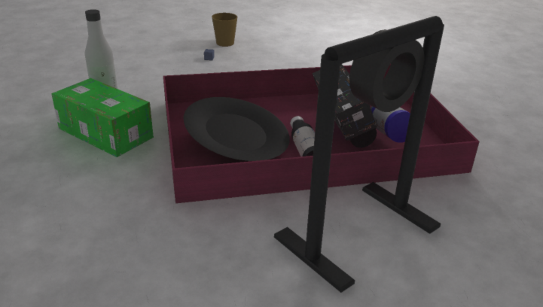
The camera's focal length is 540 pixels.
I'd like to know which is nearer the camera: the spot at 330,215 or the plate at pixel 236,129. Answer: the spot at 330,215
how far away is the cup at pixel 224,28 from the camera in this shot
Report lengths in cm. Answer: 161.4 cm
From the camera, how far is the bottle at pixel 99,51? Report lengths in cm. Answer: 120.6 cm
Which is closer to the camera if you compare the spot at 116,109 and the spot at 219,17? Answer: the spot at 116,109
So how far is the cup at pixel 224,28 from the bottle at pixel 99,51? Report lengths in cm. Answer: 49.7 cm
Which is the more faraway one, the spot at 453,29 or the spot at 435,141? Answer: the spot at 453,29
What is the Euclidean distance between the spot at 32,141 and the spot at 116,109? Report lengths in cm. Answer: 21.0 cm
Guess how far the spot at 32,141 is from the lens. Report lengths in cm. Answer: 116.4 cm
